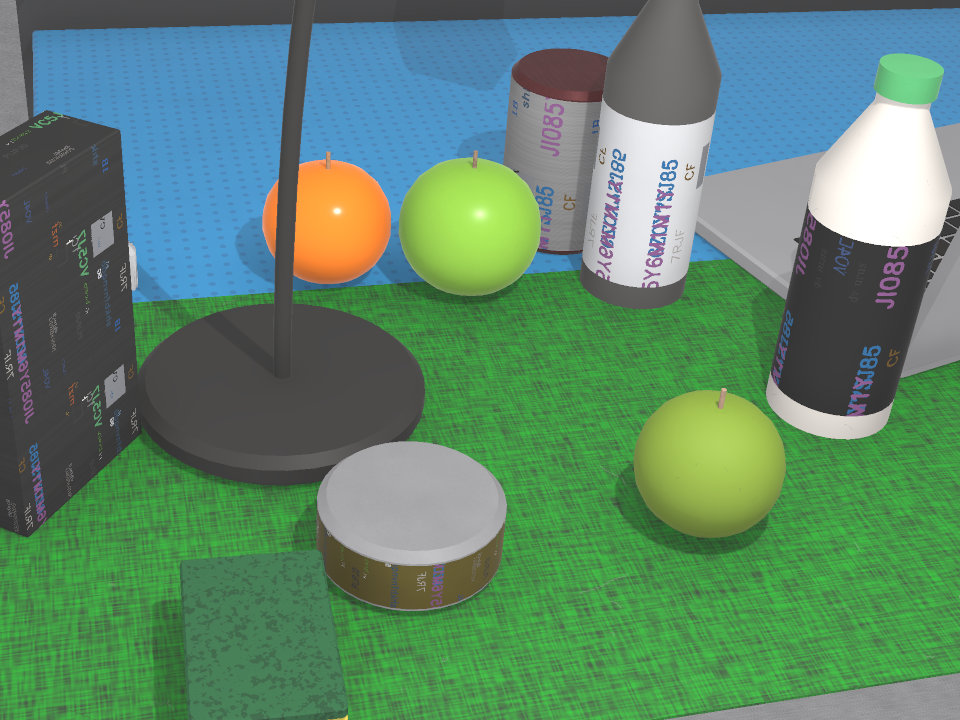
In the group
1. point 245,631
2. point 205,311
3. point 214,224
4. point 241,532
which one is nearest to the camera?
point 245,631

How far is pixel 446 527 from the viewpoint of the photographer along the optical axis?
63.4 centimetres

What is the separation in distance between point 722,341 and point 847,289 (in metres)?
0.129

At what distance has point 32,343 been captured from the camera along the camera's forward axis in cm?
62.1

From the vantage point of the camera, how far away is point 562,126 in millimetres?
862

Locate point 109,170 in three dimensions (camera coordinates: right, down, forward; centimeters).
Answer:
(-16.2, -8.3, 63.8)

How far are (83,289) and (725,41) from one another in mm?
749

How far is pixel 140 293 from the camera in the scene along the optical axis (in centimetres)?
84.1

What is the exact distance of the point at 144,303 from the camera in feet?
2.724

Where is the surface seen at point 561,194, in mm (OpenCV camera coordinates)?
(50, -101, 886)

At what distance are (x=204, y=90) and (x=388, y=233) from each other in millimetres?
304

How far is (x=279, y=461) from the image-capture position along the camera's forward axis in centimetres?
69.4

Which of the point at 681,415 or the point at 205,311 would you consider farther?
the point at 205,311

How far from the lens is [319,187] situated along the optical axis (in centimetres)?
82.2

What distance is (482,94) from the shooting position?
1.112 meters

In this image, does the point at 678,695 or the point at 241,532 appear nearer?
the point at 678,695

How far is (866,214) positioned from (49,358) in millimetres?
384
